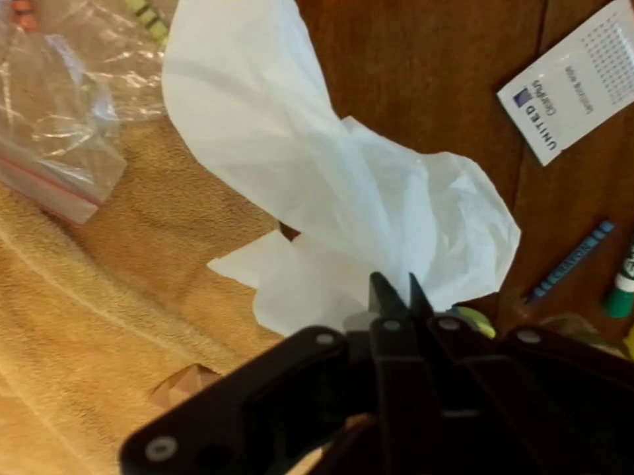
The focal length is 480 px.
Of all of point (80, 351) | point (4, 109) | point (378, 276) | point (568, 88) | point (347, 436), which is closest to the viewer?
point (347, 436)

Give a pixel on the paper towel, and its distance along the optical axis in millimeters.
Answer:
(337, 172), 153 millimeters

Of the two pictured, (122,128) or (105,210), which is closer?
(122,128)

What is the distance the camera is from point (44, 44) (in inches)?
9.27

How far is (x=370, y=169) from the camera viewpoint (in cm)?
15.3

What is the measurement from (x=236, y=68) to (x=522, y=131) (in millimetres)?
214

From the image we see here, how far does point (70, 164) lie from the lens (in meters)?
0.259

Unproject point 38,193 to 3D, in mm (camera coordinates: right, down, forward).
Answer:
(-152, -24, 261)

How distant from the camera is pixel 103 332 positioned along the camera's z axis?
366 mm

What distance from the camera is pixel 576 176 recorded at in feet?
1.070

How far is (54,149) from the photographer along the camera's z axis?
252 millimetres

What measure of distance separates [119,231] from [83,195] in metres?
0.047

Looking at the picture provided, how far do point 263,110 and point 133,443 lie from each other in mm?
104

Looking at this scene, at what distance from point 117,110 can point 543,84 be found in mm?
243

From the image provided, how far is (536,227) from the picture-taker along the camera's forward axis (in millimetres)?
347

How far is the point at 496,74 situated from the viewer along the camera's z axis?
0.932 feet

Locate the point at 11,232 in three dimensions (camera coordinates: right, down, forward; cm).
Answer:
(-18.8, -0.3, 29.5)

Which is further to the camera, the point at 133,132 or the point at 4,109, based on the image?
the point at 133,132
